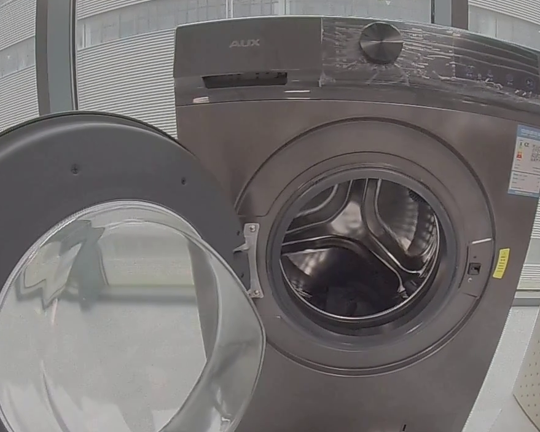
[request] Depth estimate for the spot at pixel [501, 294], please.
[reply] ~0.473 metres
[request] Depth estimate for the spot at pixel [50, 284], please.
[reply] ~0.246 metres
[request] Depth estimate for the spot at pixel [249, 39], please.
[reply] ~0.438 metres
